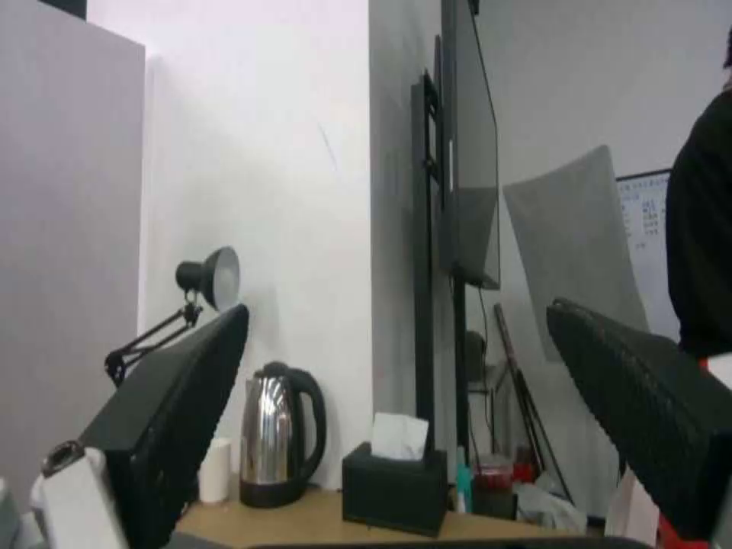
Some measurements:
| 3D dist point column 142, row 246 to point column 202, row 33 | 2 feet |
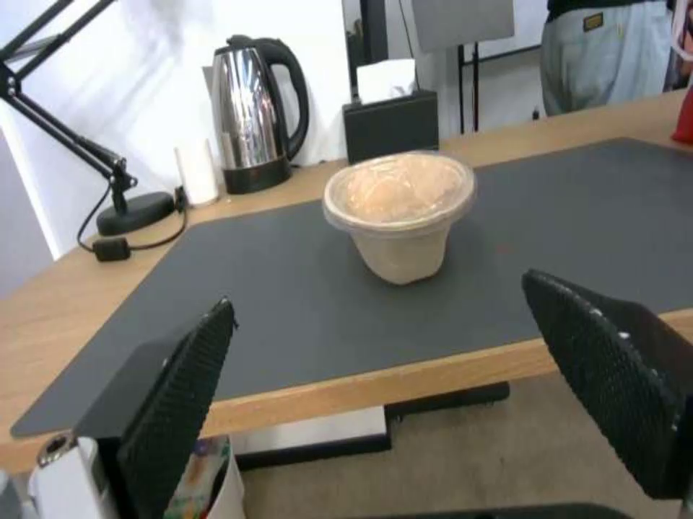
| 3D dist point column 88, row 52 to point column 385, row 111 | 2 feet |
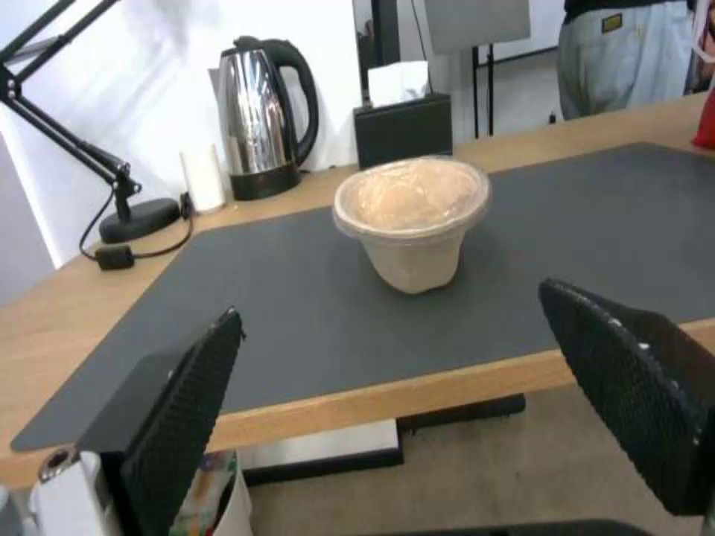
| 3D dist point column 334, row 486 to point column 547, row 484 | 2 feet |
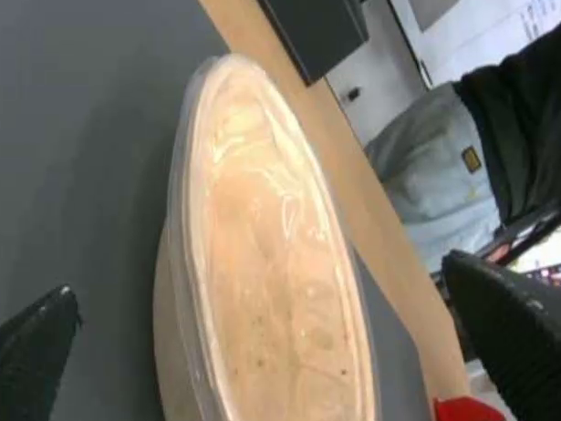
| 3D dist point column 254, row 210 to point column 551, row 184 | 4 feet |
